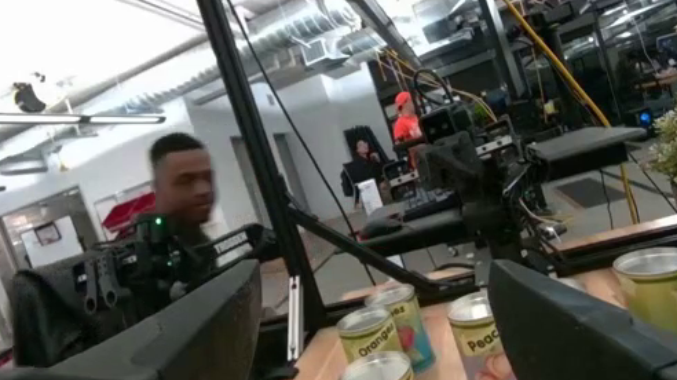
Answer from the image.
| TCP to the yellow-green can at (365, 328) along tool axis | 31.8 centimetres |
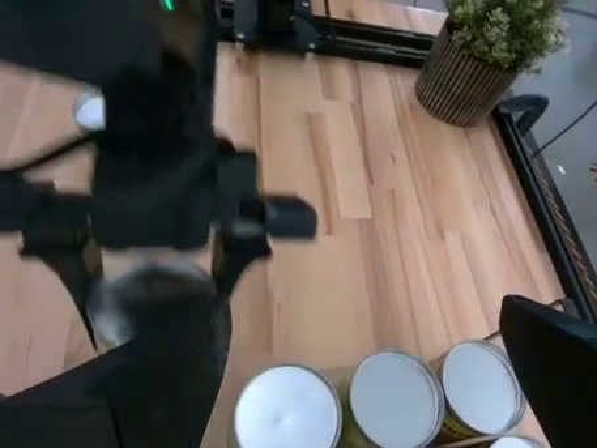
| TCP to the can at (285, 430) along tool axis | 10.6 centimetres |
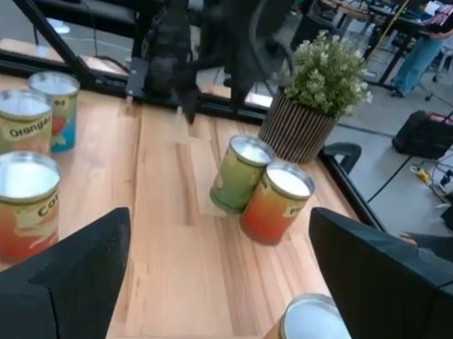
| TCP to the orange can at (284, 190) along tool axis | 26.6 centimetres |
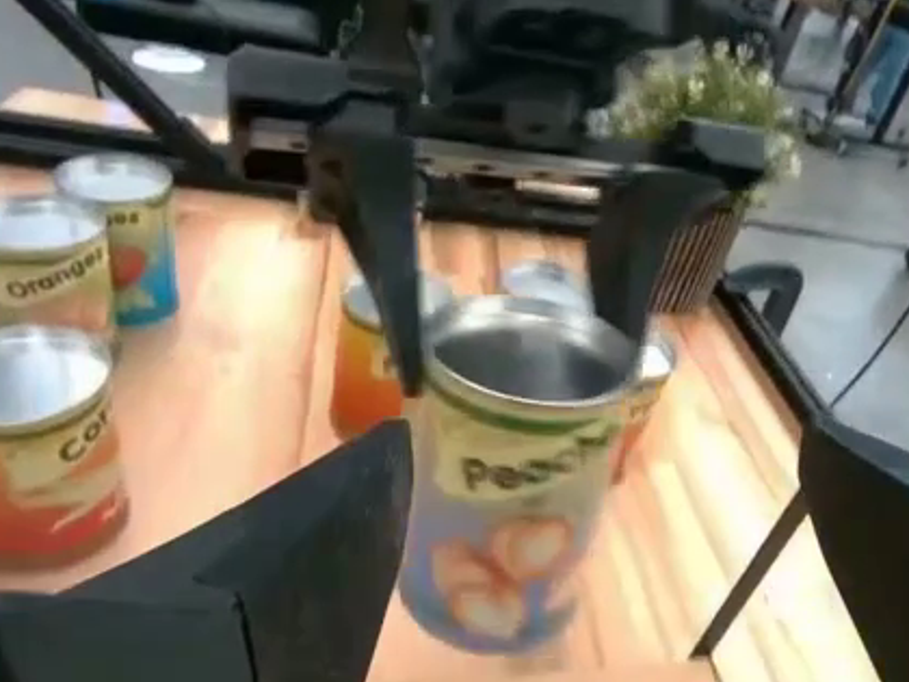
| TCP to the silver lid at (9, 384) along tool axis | 17.2 centimetres |
